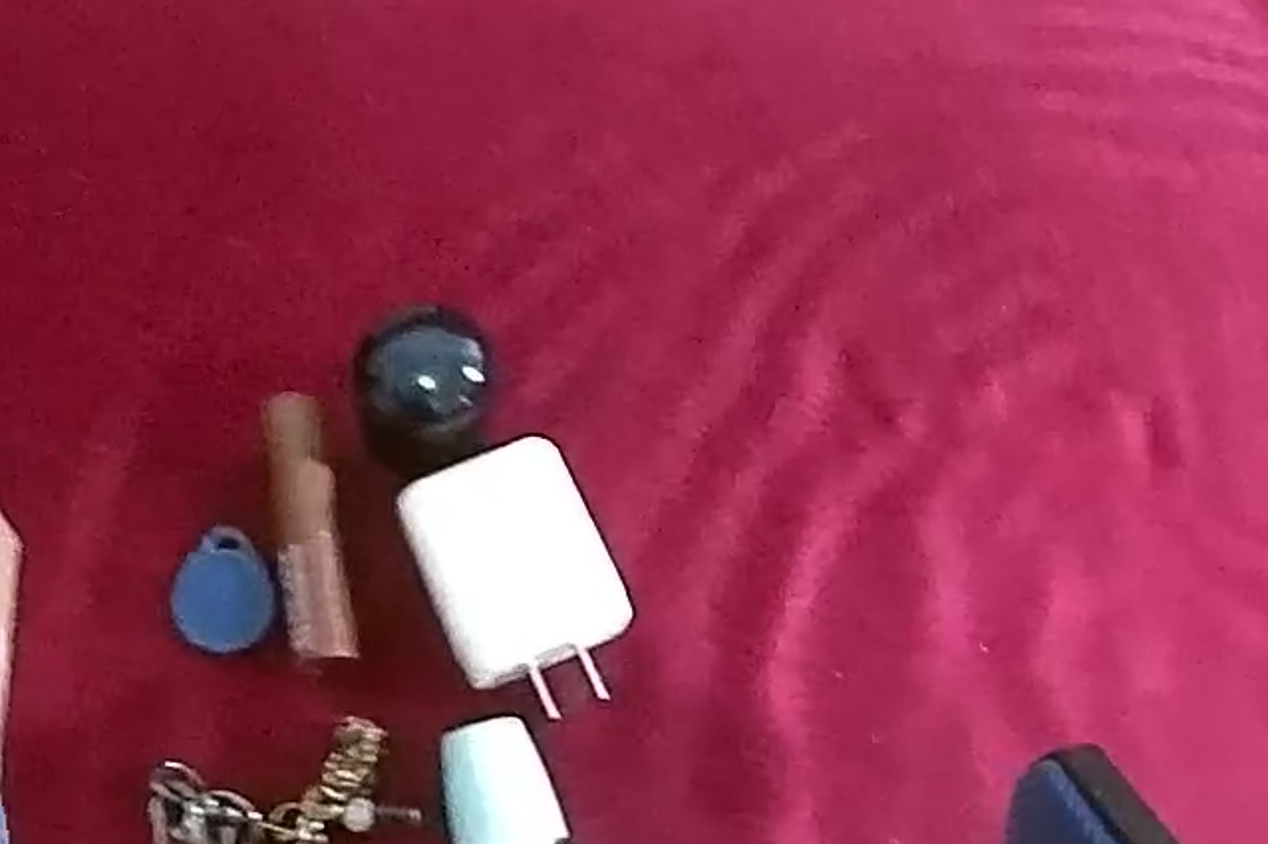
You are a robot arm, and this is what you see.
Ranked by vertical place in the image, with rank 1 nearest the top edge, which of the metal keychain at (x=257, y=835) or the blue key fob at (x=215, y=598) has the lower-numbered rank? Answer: the blue key fob
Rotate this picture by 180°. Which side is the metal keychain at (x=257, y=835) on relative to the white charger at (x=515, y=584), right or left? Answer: right
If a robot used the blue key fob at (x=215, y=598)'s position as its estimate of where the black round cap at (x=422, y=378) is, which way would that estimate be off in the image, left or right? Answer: left
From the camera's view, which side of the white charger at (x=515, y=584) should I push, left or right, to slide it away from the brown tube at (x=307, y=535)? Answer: left
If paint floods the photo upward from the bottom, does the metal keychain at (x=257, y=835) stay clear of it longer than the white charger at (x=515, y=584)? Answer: no
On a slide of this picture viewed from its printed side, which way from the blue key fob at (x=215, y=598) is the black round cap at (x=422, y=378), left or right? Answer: right
